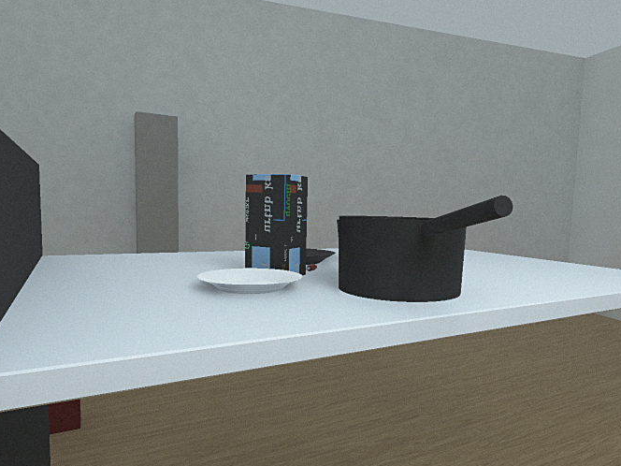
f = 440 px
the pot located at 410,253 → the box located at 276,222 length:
27 cm.
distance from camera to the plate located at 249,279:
74 cm.
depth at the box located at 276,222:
78 cm.
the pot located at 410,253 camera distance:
60 cm.
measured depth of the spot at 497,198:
43 cm.
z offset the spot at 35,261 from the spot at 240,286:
24 cm.
